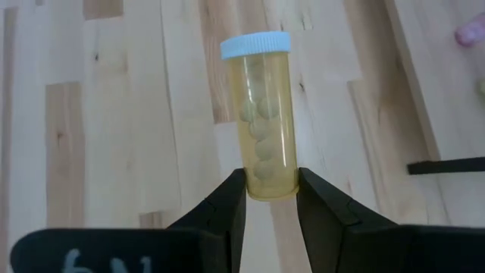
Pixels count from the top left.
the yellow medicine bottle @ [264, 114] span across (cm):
2.4
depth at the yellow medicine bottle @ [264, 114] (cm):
9.7
